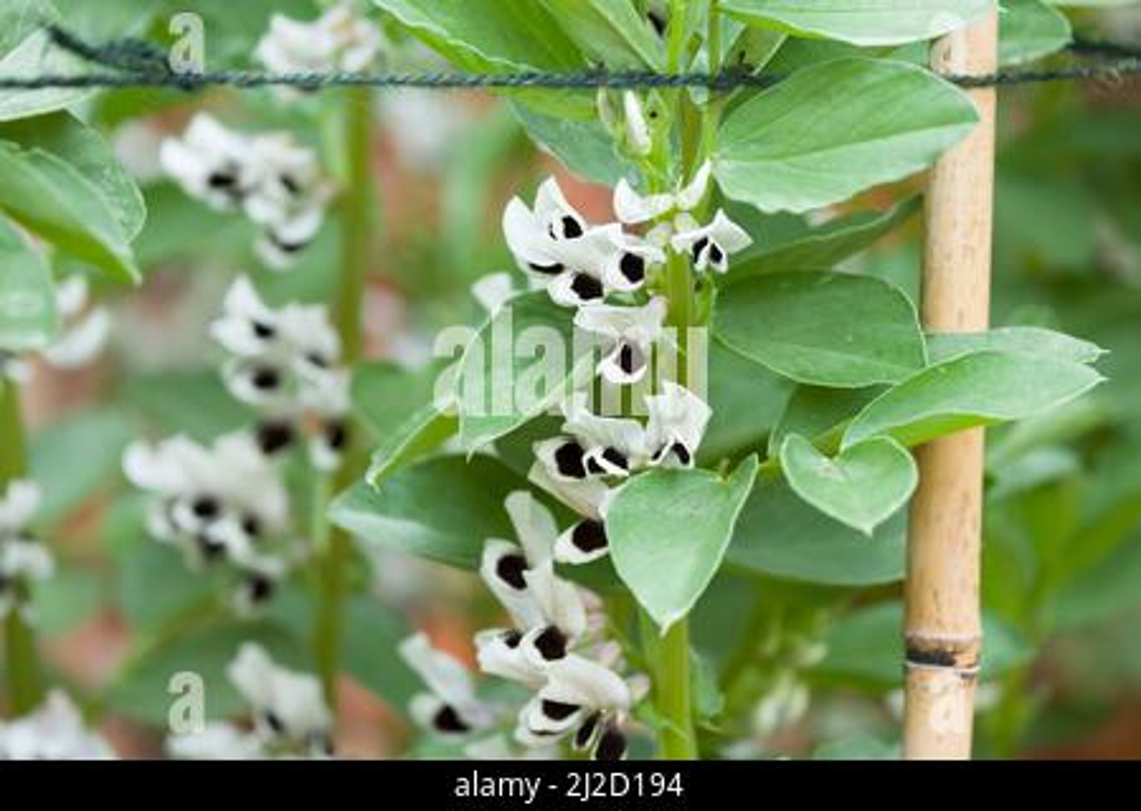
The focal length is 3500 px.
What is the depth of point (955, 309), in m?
0.785
